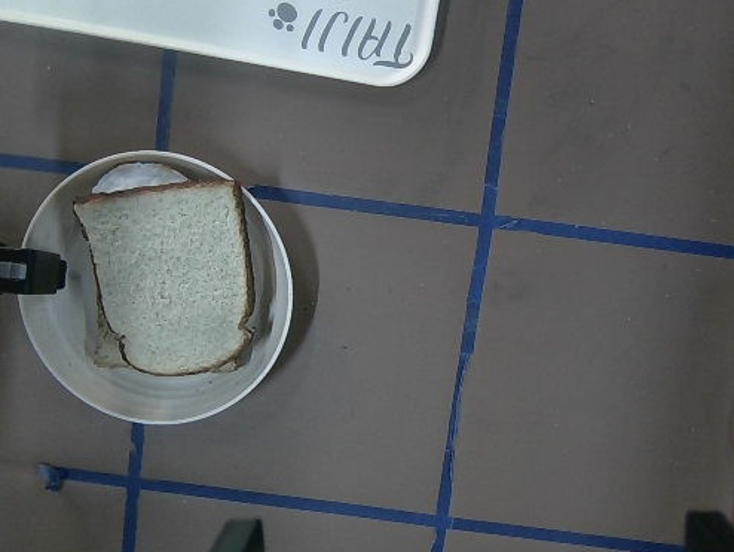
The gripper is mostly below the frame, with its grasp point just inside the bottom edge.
### In image terms, is the bread left of the end effector? True or false?
true

### From what the wrist cam shows, up or down to be dead-on the bread?
up

### How far forward until the jaws are level with the bread?
32.5 cm

